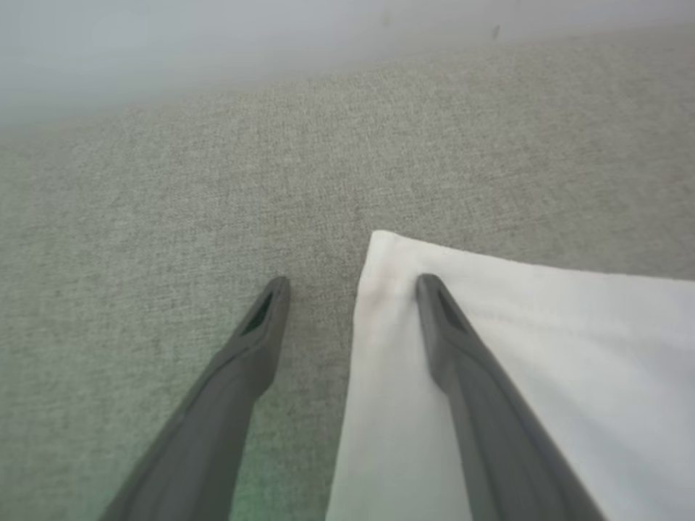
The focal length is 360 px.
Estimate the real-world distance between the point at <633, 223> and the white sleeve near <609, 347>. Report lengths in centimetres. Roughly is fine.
Close to 5 centimetres.
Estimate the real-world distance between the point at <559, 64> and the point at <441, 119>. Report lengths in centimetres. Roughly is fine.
Close to 6 centimetres.
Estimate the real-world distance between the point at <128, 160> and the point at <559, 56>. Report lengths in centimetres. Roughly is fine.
Close to 19 centimetres.
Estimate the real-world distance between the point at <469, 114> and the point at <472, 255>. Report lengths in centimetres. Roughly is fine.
Close to 6 centimetres.
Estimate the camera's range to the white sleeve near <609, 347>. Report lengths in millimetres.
Its depth is about 97 millimetres.
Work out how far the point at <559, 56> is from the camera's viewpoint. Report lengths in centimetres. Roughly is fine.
The point at <559, 56> sits about 16 centimetres away.
